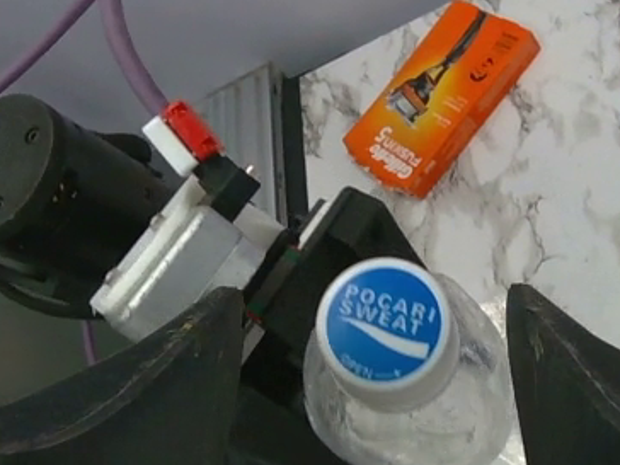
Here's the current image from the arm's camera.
The estimated depth of the point at (552, 225) from the camera is 502 millimeters.
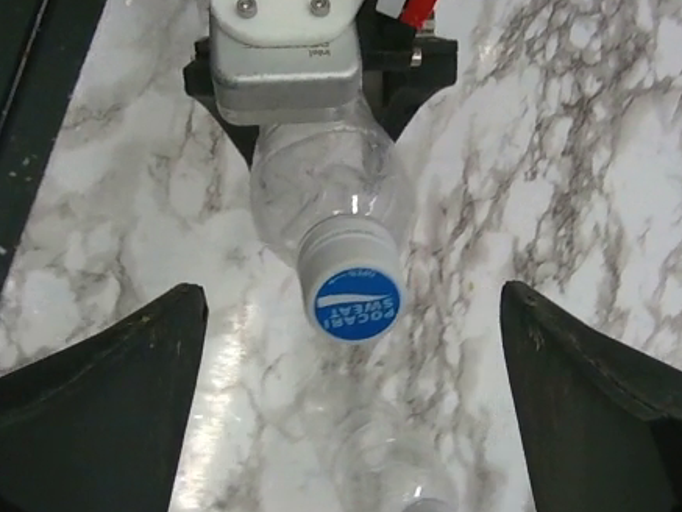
The estimated depth of the point at (52, 433) from the camera is 85 millimeters.
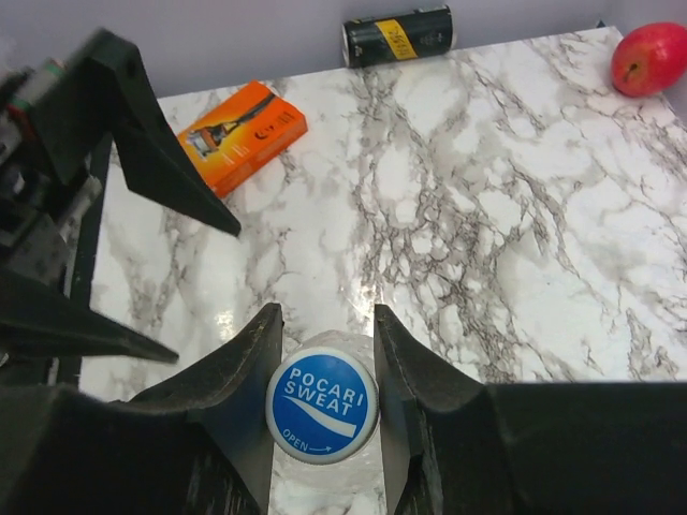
The estimated depth of the point at (239, 399) from the camera is 86 millimeters.
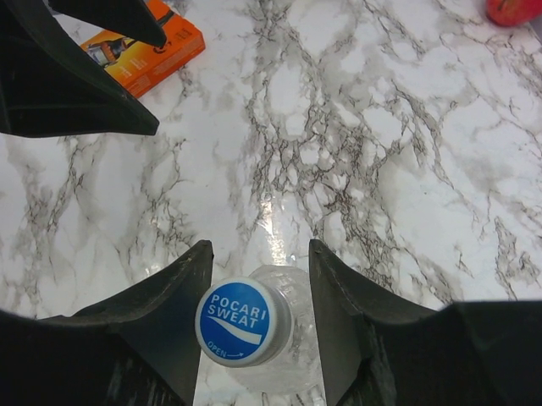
The estimated depth of the point at (124, 368) from the camera is 63 millimeters.
